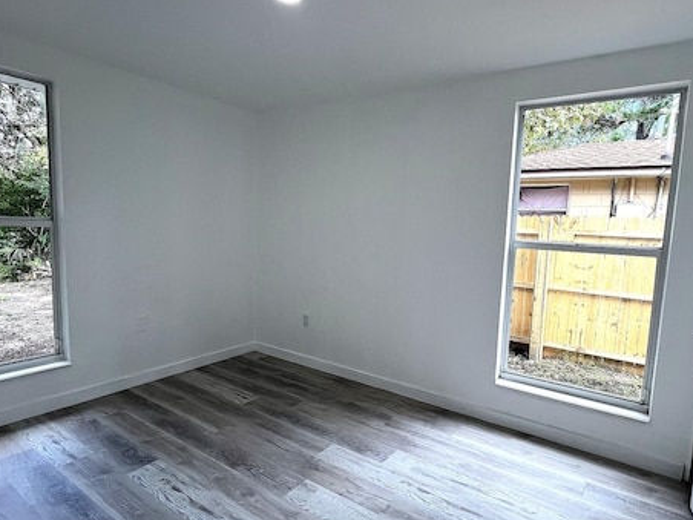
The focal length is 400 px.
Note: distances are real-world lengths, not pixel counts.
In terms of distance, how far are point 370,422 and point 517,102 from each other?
2397mm

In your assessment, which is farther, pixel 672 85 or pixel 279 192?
pixel 279 192

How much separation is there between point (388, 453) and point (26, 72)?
327 centimetres

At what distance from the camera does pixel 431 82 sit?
2.86 m

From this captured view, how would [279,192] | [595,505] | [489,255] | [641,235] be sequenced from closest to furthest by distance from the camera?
[595,505]
[641,235]
[489,255]
[279,192]

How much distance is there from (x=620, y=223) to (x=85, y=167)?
3.60 metres

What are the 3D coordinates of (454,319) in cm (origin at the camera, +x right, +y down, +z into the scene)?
(83, 45, 290)

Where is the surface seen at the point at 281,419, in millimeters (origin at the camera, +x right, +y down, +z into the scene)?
(-431, 1117, 2826)

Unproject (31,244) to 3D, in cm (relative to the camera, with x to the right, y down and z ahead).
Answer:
(-208, -10, 290)

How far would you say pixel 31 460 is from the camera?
237 centimetres

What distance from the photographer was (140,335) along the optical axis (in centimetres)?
341

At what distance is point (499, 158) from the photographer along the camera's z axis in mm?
2645

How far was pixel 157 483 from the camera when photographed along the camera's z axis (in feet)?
7.04

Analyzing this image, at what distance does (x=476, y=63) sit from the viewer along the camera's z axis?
249 centimetres

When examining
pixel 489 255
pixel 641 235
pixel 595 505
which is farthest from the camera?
pixel 489 255

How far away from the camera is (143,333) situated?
343cm

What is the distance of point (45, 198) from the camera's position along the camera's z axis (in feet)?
9.62

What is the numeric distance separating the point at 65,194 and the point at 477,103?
2.90 metres

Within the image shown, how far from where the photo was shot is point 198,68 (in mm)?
2965

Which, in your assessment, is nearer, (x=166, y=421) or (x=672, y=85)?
(x=672, y=85)

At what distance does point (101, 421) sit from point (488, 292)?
2762 millimetres

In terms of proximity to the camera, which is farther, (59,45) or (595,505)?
(59,45)

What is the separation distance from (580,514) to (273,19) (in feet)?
9.70
